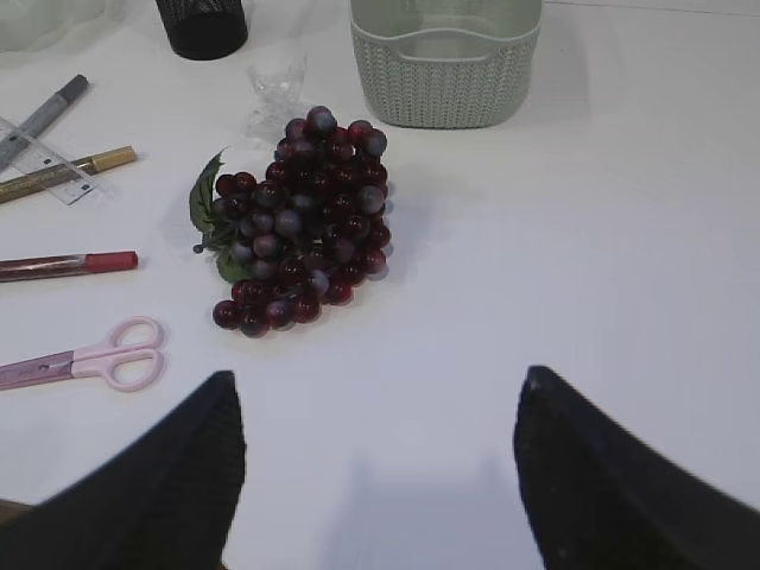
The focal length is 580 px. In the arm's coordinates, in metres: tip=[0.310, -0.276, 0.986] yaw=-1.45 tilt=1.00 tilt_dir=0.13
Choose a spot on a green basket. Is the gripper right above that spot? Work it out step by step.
Green basket: pixel (444, 64)
Going straight down, the gripper lands at: (373, 540)
Gap right in the image ≈ 0.057 m
Gap up in the image ≈ 0.321 m
Image right, in the arm's axes = (cos(yaw), sin(yaw)) = (cos(-1.45), sin(-1.45)) = (0.121, -0.993)
Image up, in the arm's axes = (-sin(yaw), cos(yaw)) = (0.993, 0.121)
Move = gap right * image right + gap up * image up = 0.057 * (0.121, -0.993) + 0.321 * (0.993, 0.121) = (0.326, -0.018) m
New position = tip + move = (0.310, -0.276) + (0.326, -0.018) = (0.636, -0.294) m
Length of the move = sqrt(0.326^2 + (-0.018)^2) = 0.326 m
Lined up (within 0.02 m)? 0.326 >= 0.02, so no
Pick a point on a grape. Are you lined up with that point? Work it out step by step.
Grape: pixel (226, 315)
Going straight down, the gripper lands at: (373, 540)
Gap right in the image ≈ -0.095 m
Gap up in the image ≈ 0.134 m
Image right, in the arm's axes = (cos(yaw), sin(yaw)) = (cos(-1.45), sin(-1.45)) = (0.121, -0.993)
Image up, in the arm's axes = (-sin(yaw), cos(yaw)) = (0.993, 0.121)
Move = gap right * image right + gap up * image up = -0.095 * (0.121, -0.993) + 0.134 * (0.993, 0.121) = (0.122, 0.111) m
New position = tip + move = (0.310, -0.276) + (0.122, 0.111) = (0.432, -0.165) m
Length of the move = sqrt(0.122^2 + 0.111^2) = 0.165 m
Lined up (within 0.02 m)? 0.165 >= 0.02, so no
